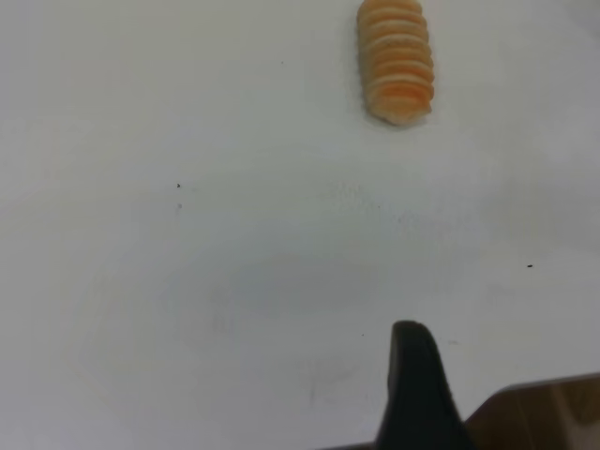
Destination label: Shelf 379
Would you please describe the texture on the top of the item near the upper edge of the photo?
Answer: It has a row of rounded ridges running across it, with grooves between them.
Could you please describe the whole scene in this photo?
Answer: The photo looks down on a mostly bare, pale surface with a few small dark specks on it. A small orange-tan object resembling a piece of bread or pastry lies near the top, right of centre. A dark finger-like part pokes in from the bottom edge, and something brown fills the bottom right corner.
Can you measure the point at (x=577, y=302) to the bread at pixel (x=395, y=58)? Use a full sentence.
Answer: The direct distance between the point at (x=577, y=302) and the bread at pixel (x=395, y=58) works out to 9.9 inches.
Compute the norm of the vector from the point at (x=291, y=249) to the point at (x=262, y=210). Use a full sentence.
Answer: The point at (x=291, y=249) and the point at (x=262, y=210) sit about 1.8 inches from each other.
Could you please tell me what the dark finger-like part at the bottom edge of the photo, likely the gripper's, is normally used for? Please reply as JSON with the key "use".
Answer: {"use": "grasping and holding objects"}
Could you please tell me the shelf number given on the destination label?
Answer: The destination label gives shelf number 379.
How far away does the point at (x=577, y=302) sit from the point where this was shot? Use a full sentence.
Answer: The distance between the camera and the point at (x=577, y=302) comes out to 17.6 inches.
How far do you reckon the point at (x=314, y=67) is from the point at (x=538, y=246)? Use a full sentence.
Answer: The segment joining the point at (x=314, y=67) and the point at (x=538, y=246) has a length of 10.4 inches.
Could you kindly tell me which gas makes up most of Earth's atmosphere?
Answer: Nitrogen makes up most of Earth's atmosphere.
